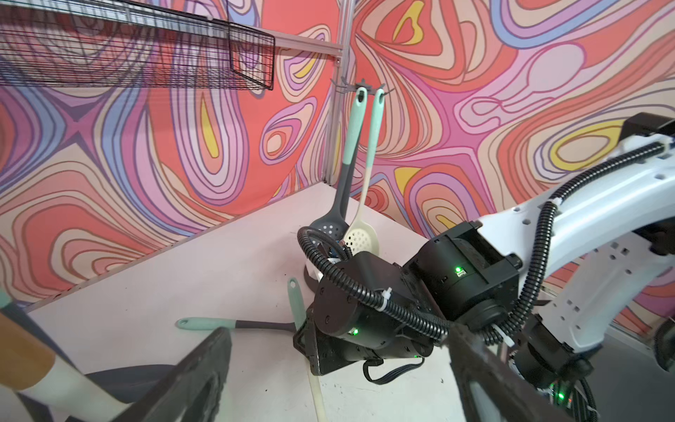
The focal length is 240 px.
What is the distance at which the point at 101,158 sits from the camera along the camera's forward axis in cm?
45.5

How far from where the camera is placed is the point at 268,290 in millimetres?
531

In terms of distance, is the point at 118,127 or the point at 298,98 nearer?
the point at 118,127

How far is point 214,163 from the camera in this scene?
63.6 centimetres

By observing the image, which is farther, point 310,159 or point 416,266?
point 310,159

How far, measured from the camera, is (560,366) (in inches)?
14.84

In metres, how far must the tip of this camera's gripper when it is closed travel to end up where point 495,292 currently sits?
0.155

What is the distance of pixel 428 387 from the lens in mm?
416

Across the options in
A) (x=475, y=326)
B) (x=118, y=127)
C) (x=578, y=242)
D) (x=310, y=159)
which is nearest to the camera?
(x=475, y=326)

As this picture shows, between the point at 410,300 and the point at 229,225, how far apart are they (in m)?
0.633

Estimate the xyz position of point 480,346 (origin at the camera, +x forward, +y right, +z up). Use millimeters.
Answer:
(79, 48, -44)

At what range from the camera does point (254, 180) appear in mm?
762

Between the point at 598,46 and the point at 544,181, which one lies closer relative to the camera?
the point at 598,46

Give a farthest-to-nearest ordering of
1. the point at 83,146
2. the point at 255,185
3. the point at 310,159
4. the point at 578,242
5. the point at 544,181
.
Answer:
the point at 310,159, the point at 255,185, the point at 544,181, the point at 83,146, the point at 578,242

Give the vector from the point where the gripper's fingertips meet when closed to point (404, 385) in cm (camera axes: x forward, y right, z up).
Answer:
(31.8, 11.5, -24.2)

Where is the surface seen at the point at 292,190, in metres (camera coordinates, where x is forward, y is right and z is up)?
(0.919, -0.181, 0.061)

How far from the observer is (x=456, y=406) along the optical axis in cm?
39.8

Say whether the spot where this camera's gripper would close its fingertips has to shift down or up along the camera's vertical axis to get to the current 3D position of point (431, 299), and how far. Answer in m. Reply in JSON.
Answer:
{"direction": "down", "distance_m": 0.022}

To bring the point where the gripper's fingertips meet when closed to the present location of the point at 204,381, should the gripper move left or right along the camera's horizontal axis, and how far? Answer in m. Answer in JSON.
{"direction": "left", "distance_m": 0.045}

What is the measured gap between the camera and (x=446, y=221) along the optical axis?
2.569 feet

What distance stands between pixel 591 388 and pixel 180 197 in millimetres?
966

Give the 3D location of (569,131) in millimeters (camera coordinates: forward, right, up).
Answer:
(535, 524, 161)

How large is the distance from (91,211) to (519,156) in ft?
3.204

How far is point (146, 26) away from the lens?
1.326ft

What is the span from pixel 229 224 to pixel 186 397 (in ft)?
2.238

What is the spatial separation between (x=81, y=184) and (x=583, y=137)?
104.1 cm

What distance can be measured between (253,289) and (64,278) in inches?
14.38
